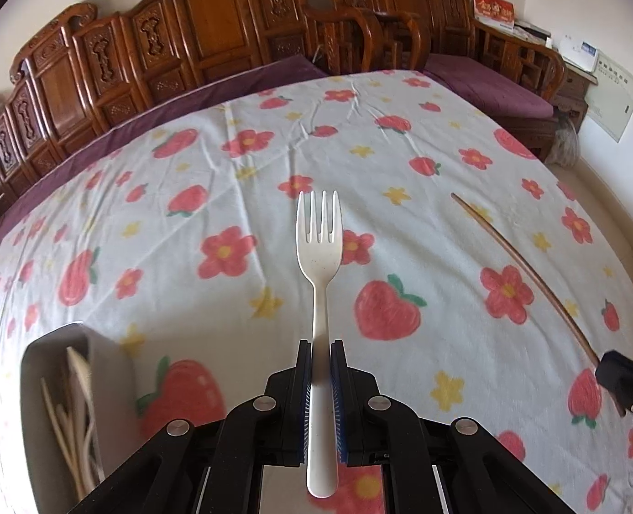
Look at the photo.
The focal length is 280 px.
Range to the grey tray @ x=107, y=380?
(A) 0.142 metres (B) 0.268 metres (C) 0.075 metres
Answer: A
Quick check: how far is the flowered tablecloth @ x=413, y=161 from the white fork @ x=320, y=261?
(A) 0.443 metres (B) 2.051 metres (C) 0.206 metres (D) 0.953 metres
Answer: C
Is the flowered tablecloth @ x=413, y=161 or is the surface at x=327, y=277 the farther one from the camera?
(A) the flowered tablecloth @ x=413, y=161 (B) the surface at x=327, y=277
Answer: A
The surface at x=164, y=150 is it farther from camera than the white fork @ x=320, y=261?
(A) Yes (B) No
Answer: A
Report the depth value at the surface at x=115, y=304.
(A) 0.218 metres (B) 0.444 metres
Answer: A
is the surface at x=104, y=130 further away than 0.34 metres from cam
(A) No (B) Yes
Answer: B
